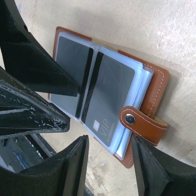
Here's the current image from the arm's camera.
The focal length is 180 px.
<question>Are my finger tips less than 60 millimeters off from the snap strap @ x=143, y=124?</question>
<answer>yes</answer>
